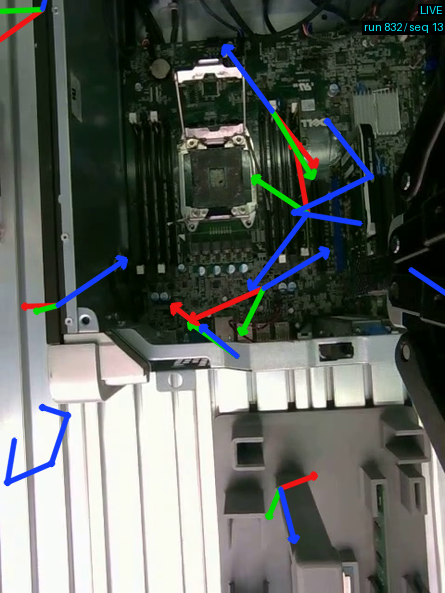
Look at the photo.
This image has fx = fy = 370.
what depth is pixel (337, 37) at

That's 36.5 centimeters.

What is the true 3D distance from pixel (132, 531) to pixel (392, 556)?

approx 26.7 centimeters

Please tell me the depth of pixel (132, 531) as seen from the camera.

That's 38.1 centimeters.

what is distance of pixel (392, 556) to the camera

The depth is 36.5 centimeters.

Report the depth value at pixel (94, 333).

It's about 21.6 centimeters away.

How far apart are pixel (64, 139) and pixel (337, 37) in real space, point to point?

Roughly 30.6 centimeters in a straight line.

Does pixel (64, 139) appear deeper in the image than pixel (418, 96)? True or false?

false

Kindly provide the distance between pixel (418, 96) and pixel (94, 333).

37.8 centimeters or so.

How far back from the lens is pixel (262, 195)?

The camera is 36.2 centimeters from pixel (262, 195).

